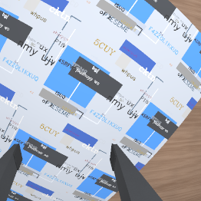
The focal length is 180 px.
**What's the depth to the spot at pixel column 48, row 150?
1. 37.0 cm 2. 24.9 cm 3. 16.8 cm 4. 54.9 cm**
3

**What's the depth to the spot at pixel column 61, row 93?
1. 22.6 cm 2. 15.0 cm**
2

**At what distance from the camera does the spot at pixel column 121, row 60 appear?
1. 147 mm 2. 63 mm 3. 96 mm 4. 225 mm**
1

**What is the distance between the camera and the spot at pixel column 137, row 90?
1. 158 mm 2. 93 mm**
1

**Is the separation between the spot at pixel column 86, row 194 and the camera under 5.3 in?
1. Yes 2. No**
2

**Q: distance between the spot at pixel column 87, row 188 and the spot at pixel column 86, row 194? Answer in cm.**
1.2 cm.

